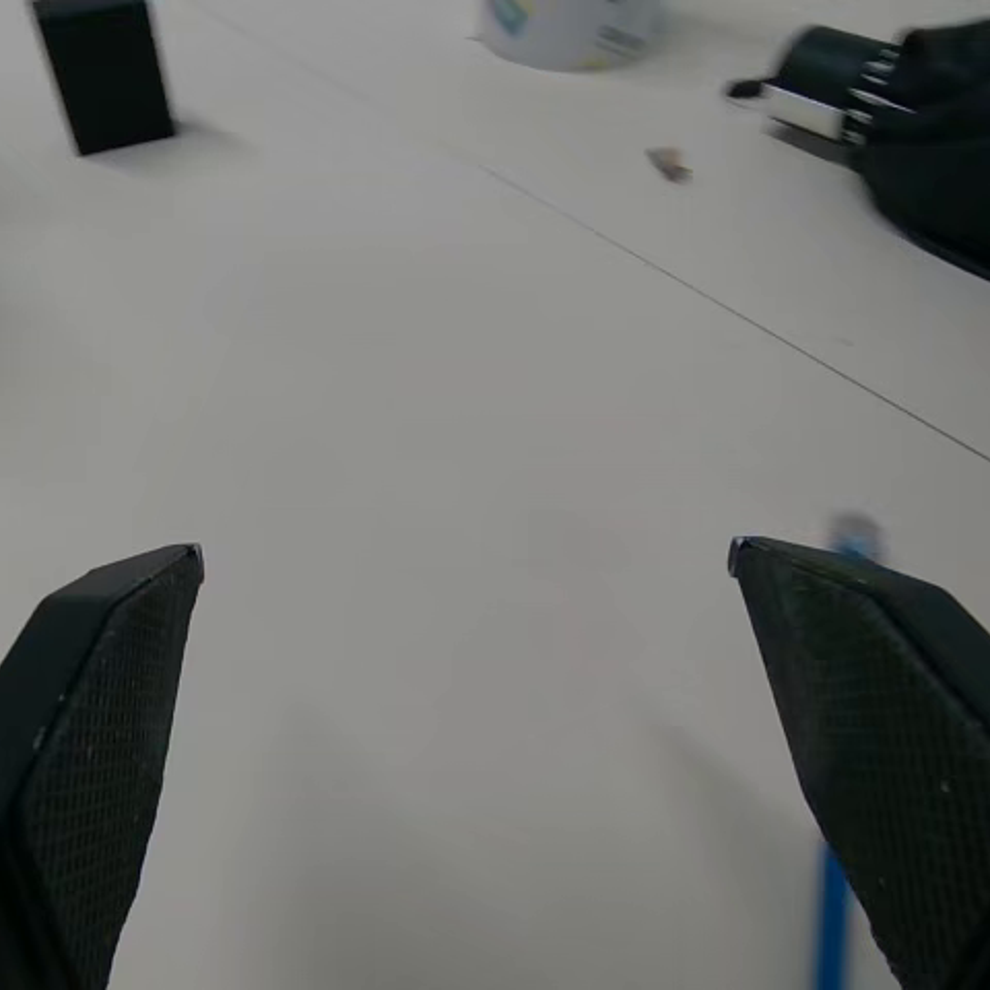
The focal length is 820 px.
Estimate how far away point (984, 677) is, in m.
0.065
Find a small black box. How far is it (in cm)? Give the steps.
Pixel: (100, 42)
Edge pixels: (56, 80), (158, 55)
Apparent span = √((158 - 56)² + (80 - 55)²) = 105 px
Physical span ≈ 3.9 cm
Depth = focal length × physical span / apparent span = 820 × 3.9 / 105 = 30.5 cm
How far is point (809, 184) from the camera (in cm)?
33.2
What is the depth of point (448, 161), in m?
0.335
